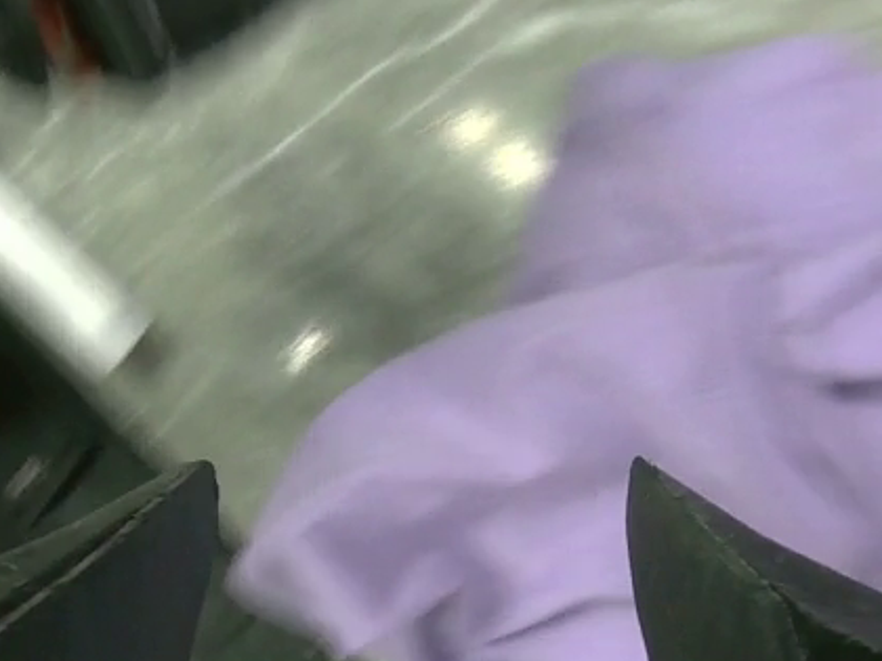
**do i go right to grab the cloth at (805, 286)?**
yes

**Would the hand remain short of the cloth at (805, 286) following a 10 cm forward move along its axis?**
yes

